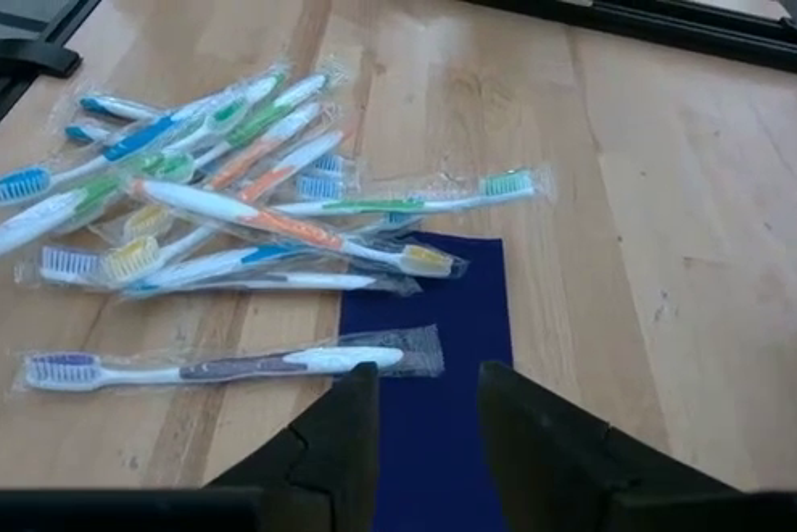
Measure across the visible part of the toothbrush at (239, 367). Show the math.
Real size: about 17.3 cm
Opposite edges: (24, 372), (393, 365)
Apparent size = sqrt((393 - 24)^2 + (372 - 365)^2) = 369 px
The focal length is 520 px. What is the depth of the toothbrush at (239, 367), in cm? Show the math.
Distance from the camera = focal length * real size / apparent size = 520 * 17.3 / 369 = 24.4 cm
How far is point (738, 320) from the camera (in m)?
0.337
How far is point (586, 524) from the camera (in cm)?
6.2
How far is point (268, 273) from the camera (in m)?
0.285
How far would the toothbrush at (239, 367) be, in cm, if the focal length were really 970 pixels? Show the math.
Distance from the camera = focal length * real size / apparent size = 970 * 17.3 / 369 = 45.5 cm
